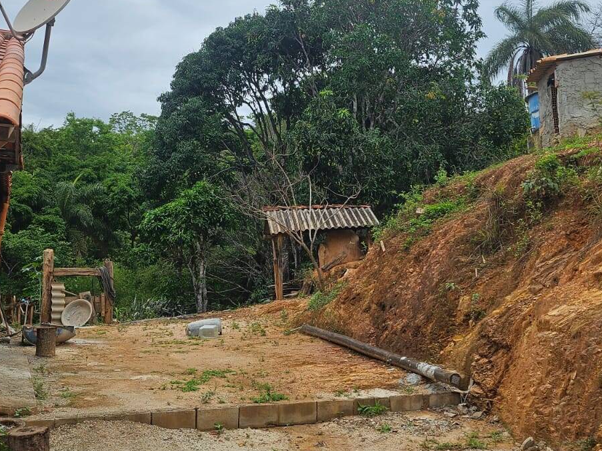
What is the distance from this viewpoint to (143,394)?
26.4 ft

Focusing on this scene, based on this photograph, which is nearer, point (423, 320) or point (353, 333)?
point (423, 320)

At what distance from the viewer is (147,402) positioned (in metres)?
7.56

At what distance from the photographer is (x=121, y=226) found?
27.3 m

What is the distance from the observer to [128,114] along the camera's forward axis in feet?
137

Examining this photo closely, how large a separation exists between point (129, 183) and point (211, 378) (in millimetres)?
19111

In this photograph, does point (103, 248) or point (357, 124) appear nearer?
point (357, 124)

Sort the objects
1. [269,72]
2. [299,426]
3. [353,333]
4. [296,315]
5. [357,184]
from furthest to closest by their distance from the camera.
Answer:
1. [269,72]
2. [357,184]
3. [296,315]
4. [353,333]
5. [299,426]

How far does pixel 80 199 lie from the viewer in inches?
1066

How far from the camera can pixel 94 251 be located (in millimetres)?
27646

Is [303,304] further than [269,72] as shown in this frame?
No

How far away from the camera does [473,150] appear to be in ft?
70.9

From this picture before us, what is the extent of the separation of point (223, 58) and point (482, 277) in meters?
17.9

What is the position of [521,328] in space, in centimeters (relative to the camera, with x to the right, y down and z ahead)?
(243, 113, 759)

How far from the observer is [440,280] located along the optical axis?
34.4 feet

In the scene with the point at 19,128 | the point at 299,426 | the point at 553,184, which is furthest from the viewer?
the point at 553,184

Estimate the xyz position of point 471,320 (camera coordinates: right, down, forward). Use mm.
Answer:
(2306, 1281, 9314)

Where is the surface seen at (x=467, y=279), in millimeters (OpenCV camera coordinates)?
(2433, 783, 10036)

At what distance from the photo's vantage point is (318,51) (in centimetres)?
2482

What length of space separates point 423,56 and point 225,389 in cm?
1718

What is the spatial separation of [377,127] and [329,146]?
7.96 ft

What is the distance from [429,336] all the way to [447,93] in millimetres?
13521

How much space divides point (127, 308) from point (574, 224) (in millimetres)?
17278
